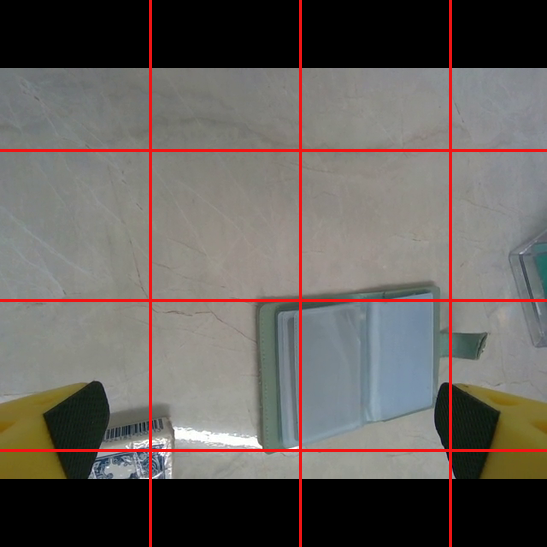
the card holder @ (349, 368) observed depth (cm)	24
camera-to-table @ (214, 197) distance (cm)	21
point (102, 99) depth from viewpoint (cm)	18
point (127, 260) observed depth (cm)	19
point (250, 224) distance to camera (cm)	22
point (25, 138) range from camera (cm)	17
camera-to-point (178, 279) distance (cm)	20
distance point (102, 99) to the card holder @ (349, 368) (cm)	23
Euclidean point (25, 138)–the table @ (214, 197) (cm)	10
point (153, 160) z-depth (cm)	19
